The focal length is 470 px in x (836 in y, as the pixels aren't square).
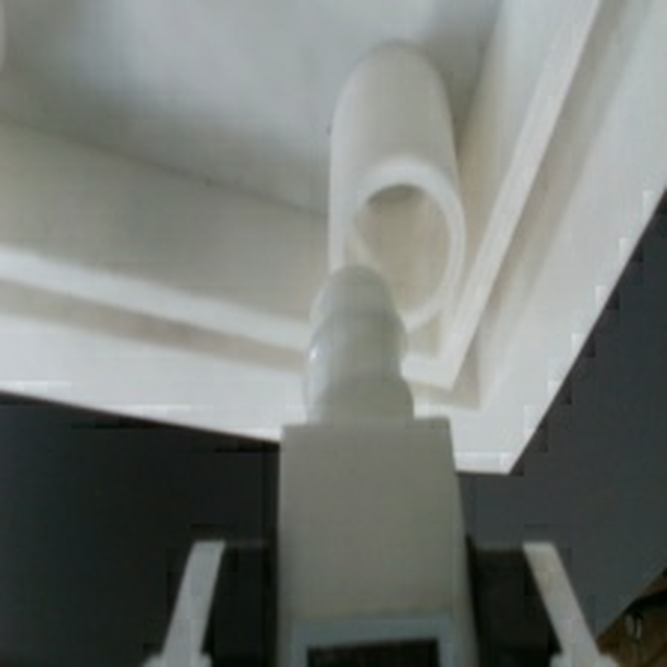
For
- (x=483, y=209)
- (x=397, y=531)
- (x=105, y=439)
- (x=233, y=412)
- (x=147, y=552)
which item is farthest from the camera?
(x=147, y=552)

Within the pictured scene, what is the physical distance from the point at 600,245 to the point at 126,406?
131mm

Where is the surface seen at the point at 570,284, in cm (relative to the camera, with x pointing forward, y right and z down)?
(12.1, 5.9, -0.6)

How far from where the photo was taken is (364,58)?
121 millimetres

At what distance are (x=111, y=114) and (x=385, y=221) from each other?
0.08 m

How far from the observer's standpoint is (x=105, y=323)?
12.7 cm

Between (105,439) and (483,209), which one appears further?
(105,439)

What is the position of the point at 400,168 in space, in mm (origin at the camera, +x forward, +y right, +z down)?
(108, 14, -21)

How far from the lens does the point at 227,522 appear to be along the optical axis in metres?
0.23

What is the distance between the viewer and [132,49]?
0.390 feet

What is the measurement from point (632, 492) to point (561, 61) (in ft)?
0.56

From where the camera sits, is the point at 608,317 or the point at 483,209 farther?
the point at 608,317

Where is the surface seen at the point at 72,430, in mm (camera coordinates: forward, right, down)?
(191, -107, 23)

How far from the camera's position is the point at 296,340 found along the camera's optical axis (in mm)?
129

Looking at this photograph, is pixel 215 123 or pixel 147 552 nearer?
pixel 215 123

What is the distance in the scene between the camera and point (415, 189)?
0.439 ft

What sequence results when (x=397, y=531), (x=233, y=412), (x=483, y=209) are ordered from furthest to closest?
(x=233, y=412) → (x=483, y=209) → (x=397, y=531)

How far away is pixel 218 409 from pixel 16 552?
0.17m

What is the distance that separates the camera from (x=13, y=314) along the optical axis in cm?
12.3

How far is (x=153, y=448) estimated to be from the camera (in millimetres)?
198

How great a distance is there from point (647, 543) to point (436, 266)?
19.2 centimetres

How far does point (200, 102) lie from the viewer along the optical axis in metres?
0.13
